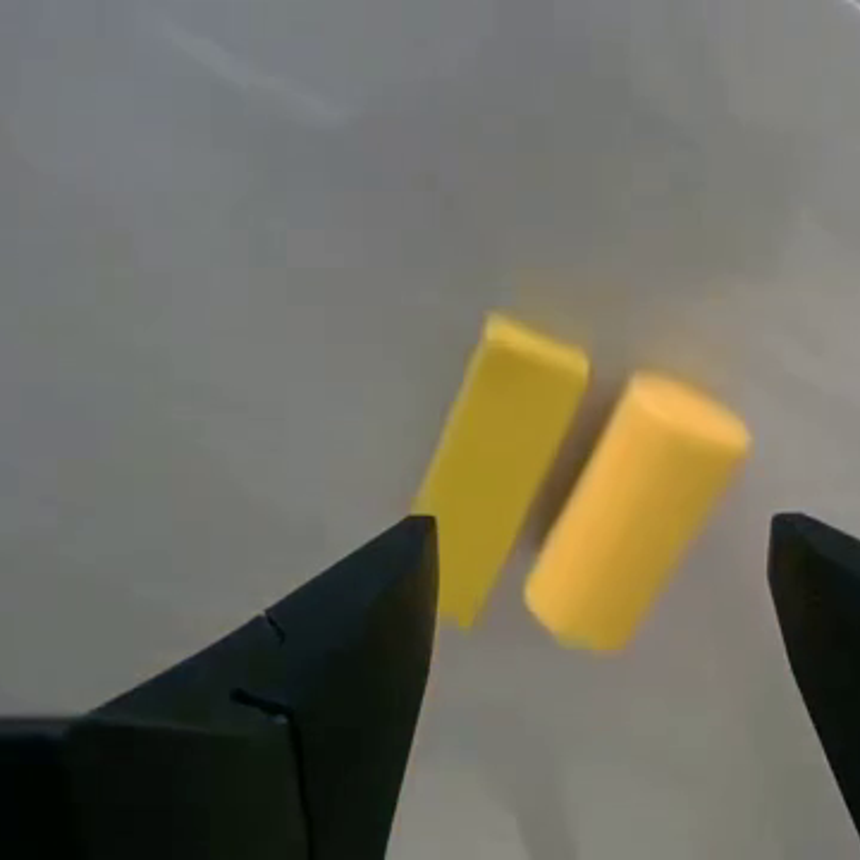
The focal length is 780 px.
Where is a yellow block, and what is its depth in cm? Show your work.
Location: (674, 445)
Opposite edges: (568, 643), (699, 396)
Size in pixels = √((699 - 568)² + (643 - 396)²) = 280 px
Actual size ≈ 6.4 cm
Depth = focal length · actual size / size in pixels = 780 · 6.4 / 280 = 17.8 cm
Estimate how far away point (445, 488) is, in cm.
17.9
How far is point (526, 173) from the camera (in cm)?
16.9
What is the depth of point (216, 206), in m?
0.174
